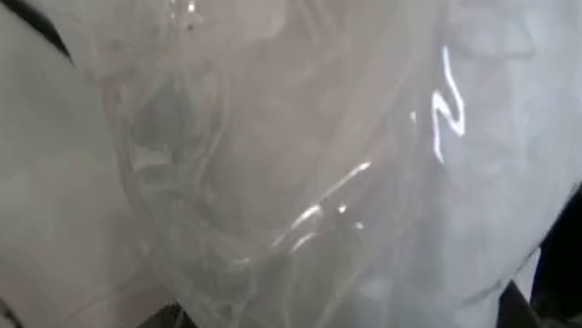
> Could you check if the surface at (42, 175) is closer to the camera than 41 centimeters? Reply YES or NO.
NO
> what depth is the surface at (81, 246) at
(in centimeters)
96.7 centimeters
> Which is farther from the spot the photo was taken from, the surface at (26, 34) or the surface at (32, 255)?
The surface at (32, 255)
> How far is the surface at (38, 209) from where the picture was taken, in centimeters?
99.8 centimeters
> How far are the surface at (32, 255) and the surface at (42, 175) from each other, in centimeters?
21.4 centimeters
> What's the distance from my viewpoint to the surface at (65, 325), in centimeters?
108.8 centimeters
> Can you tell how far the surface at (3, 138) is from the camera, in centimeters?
98.5 centimeters
